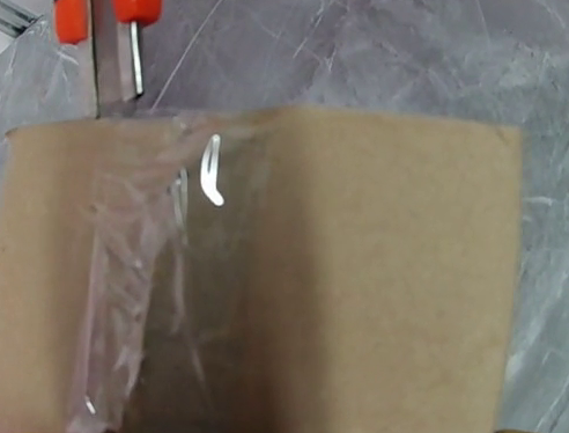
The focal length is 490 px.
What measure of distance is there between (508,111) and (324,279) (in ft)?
0.646

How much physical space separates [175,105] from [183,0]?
0.102 meters

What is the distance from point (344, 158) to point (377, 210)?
10mm

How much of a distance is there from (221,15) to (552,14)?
0.232 m

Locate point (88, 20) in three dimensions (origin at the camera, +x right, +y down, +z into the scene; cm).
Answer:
(-4.8, -4.9, 10.6)

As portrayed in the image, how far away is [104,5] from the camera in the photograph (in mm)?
104

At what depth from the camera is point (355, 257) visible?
75mm

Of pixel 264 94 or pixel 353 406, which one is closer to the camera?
pixel 353 406

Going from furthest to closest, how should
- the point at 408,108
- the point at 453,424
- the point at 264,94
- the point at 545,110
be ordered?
the point at 264,94
the point at 408,108
the point at 545,110
the point at 453,424

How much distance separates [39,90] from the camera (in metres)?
0.451

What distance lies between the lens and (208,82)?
329mm

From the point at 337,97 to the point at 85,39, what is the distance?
0.190 meters

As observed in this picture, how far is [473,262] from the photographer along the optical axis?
71mm

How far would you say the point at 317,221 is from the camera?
0.078m

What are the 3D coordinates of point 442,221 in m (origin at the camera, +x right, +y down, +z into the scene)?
(0.025, 0.001, 0.074)

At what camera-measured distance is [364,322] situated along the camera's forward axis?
7.4 centimetres

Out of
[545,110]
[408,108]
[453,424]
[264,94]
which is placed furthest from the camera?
[264,94]

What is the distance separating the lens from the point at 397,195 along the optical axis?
0.076 m

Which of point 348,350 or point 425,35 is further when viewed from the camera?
point 425,35

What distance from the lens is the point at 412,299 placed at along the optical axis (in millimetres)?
73

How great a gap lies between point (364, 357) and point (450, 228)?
0.024 metres

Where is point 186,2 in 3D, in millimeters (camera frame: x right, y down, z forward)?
(-78, -174, 363)
